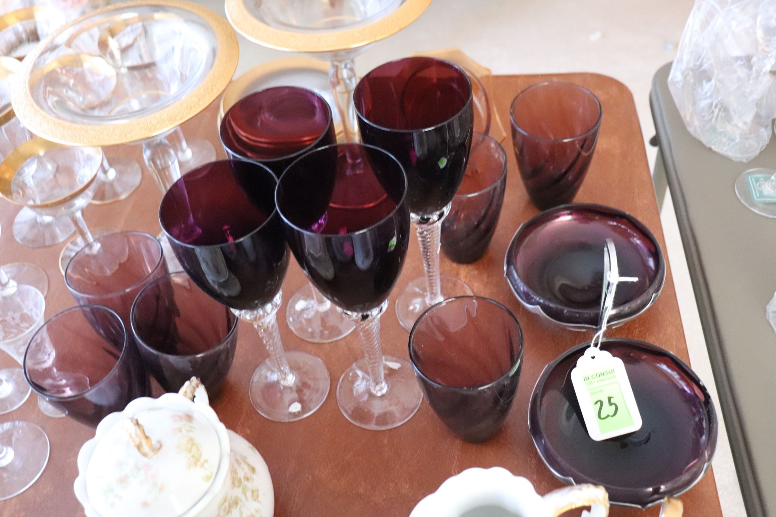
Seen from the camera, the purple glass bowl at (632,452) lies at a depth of 69.4 cm.
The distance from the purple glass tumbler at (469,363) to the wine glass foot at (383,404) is 7.9 cm.
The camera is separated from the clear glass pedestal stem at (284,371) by 78.7 cm.
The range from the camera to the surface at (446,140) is 67.5 cm.
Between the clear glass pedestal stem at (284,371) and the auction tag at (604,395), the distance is 25.1 cm.
